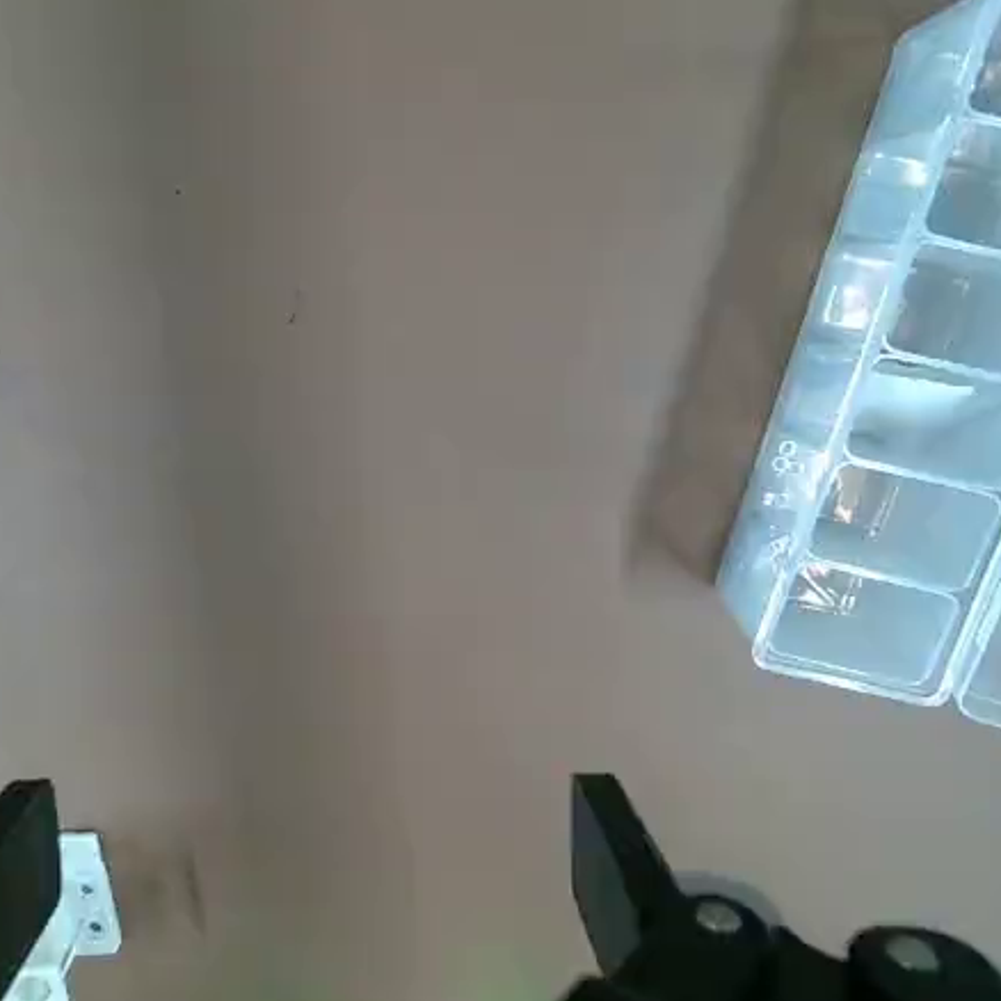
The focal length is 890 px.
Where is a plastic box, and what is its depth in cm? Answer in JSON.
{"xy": [913, 554], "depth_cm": 49.4}
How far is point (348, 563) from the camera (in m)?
0.580
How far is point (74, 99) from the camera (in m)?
0.516
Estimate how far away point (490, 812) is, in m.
0.621
